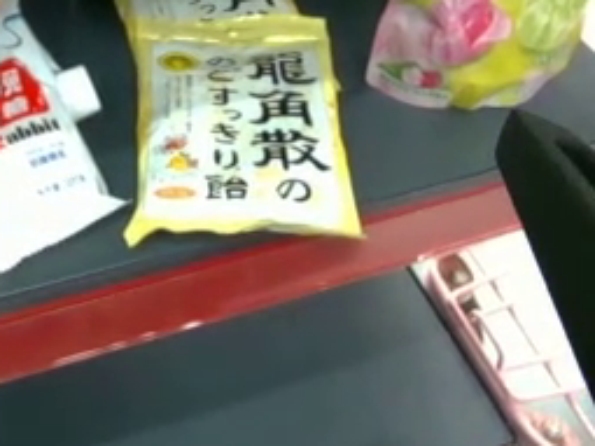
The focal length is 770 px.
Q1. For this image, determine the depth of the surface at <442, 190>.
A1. Approximately 493 millimetres.

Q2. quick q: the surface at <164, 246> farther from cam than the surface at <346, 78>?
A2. Nope.

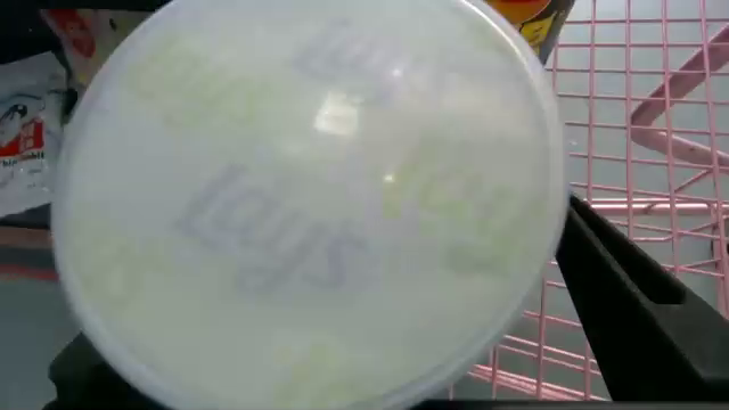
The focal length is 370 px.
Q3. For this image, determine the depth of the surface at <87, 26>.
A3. Approximately 287 millimetres.

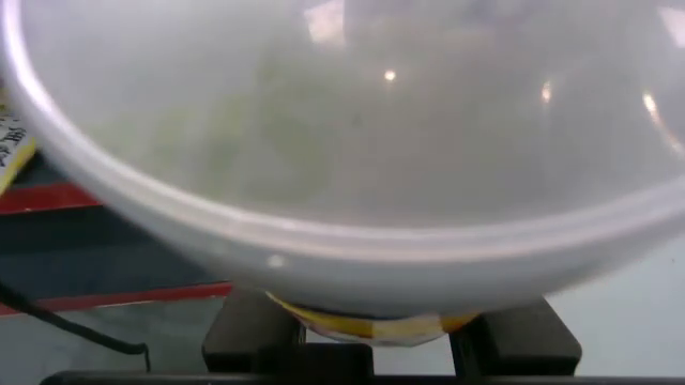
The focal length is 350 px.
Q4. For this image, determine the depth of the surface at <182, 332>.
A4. Approximately 865 millimetres.

